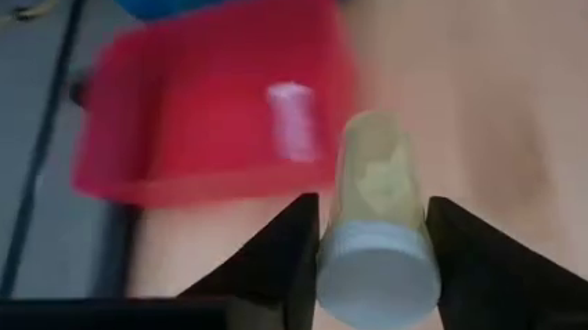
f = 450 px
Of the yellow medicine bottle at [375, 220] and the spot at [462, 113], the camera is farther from the spot at [462, 113].
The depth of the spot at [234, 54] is thirty-four centimetres.
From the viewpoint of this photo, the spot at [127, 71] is thirty-five centimetres away.
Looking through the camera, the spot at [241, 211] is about thirty-two centimetres away.
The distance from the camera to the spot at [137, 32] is thirty-three centimetres.
